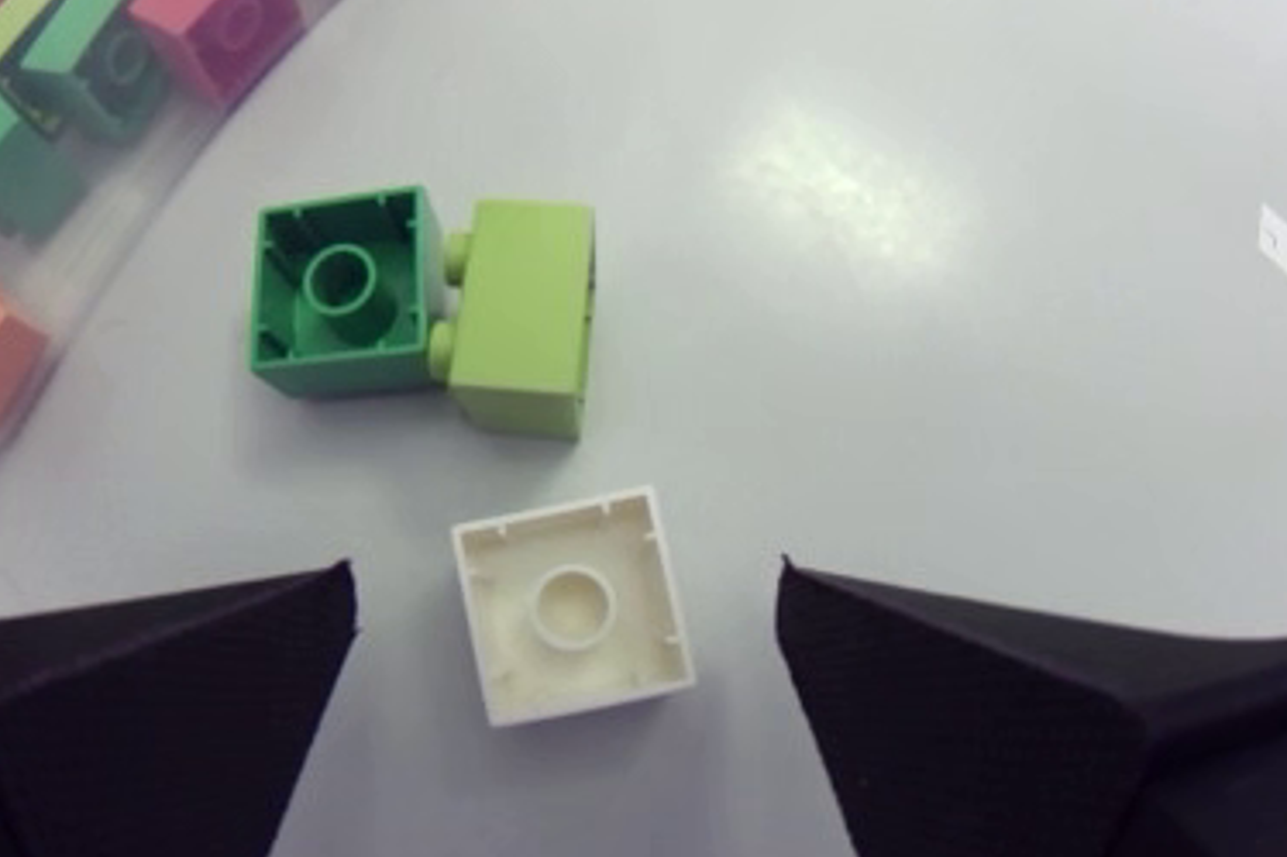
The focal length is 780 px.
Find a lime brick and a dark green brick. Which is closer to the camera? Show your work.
Lime brick: pixel (524, 314), depth ≈ 11.6 cm
Dark green brick: pixel (342, 301), depth ≈ 14.1 cm
Comparison: 11.6 < 14.1
Closer: lime brick
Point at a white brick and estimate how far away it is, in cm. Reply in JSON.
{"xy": [569, 610], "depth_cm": 11.5}
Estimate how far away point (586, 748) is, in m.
0.127
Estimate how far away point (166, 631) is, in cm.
6.3
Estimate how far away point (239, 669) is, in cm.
7.5
